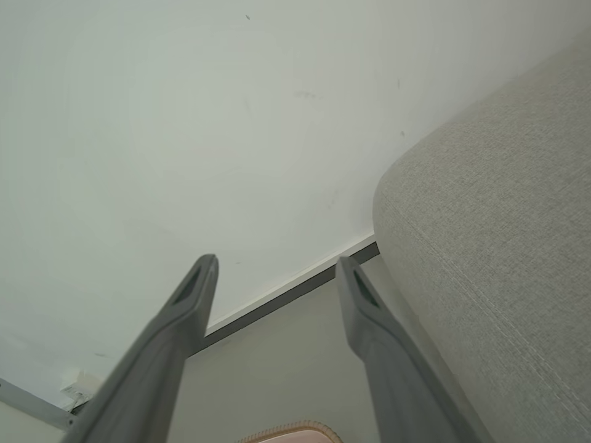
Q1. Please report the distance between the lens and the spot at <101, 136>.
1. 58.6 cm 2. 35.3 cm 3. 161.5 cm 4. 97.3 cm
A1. 1.

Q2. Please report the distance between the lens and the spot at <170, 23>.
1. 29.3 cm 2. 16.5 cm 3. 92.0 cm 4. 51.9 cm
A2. 4.

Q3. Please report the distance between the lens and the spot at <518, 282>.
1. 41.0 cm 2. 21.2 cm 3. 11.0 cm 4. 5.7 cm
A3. 2.

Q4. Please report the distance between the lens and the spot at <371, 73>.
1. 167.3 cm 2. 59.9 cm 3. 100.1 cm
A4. 2.

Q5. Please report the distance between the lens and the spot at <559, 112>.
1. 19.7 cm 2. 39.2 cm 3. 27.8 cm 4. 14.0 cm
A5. 3.

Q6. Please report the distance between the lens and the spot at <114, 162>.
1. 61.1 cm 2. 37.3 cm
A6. 1.

